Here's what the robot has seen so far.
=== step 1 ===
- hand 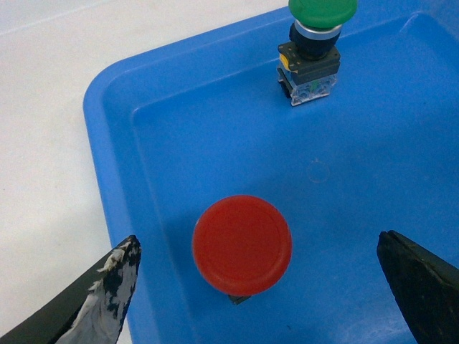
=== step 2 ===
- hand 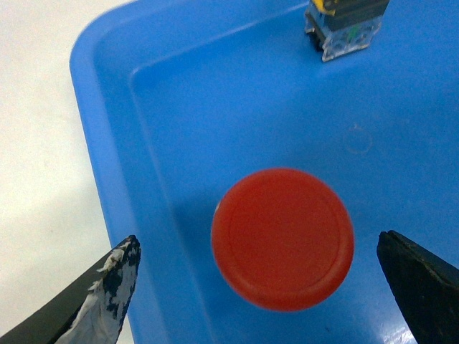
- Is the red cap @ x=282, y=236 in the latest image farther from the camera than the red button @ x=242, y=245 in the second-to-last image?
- No.
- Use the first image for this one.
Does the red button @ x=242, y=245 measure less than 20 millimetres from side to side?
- No.
